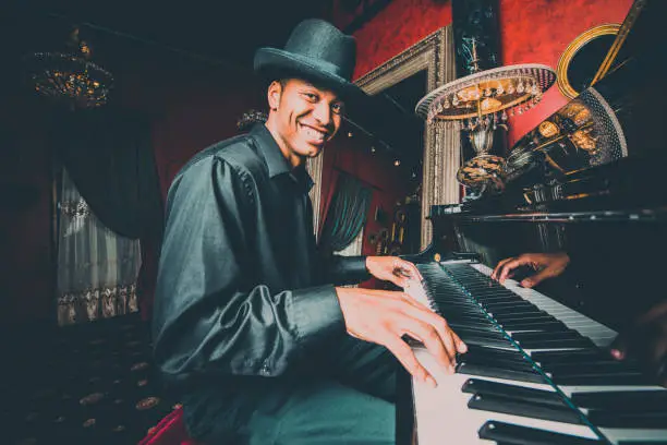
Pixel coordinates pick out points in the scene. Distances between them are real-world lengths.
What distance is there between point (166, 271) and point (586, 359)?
114cm

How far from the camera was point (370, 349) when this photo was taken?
4.77 ft

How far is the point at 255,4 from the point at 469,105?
475 centimetres

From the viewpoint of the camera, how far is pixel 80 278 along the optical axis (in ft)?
18.4

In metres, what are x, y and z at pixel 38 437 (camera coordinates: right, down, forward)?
(-2.48, 1.81, 2.49)

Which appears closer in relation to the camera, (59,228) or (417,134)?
(59,228)

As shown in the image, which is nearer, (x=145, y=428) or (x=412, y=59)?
(x=145, y=428)

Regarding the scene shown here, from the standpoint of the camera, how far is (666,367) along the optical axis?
0.64 meters

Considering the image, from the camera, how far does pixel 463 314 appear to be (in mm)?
1152

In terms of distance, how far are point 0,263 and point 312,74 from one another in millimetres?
6603

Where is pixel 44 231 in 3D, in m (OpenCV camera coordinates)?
(-5.16, 0.17, 5.29)

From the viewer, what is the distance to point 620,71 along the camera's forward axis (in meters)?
1.30

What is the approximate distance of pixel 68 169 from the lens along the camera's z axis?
544 centimetres

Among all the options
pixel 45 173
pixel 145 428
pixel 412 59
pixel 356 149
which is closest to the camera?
pixel 145 428

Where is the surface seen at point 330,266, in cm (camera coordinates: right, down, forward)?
(-2, 28, 186)

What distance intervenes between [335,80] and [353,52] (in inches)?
14.9

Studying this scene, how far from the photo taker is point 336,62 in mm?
1416

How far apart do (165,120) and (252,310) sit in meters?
7.03

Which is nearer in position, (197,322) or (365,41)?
(197,322)

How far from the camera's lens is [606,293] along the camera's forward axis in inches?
37.7

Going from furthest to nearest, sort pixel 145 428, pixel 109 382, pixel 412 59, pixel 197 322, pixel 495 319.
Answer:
pixel 412 59
pixel 109 382
pixel 145 428
pixel 495 319
pixel 197 322

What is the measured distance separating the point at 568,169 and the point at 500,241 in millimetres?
495

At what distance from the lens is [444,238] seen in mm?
2504
